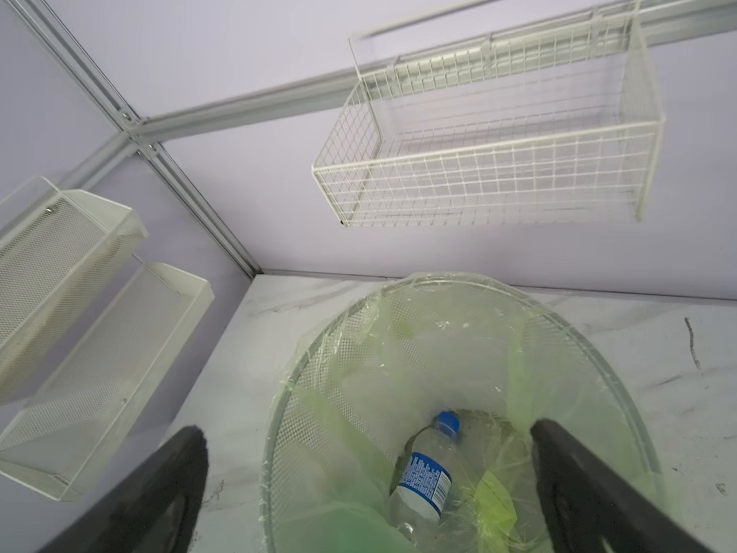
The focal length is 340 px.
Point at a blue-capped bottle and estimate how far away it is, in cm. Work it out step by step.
Location: (419, 496)
Opposite edges: (404, 470), (451, 485)
Span in pixels = √((451 - 404)² + (485 - 470)²) = 49 px
Actual span ≈ 6.1 cm
Distance from the camera = focal length · actual span / span in pixels = 340 · 6.1 / 49 = 42.3 cm
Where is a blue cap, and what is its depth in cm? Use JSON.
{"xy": [446, 422], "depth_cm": 48.2}
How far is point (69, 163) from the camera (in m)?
0.567
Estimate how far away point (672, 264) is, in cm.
48.4
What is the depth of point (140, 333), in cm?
62.7
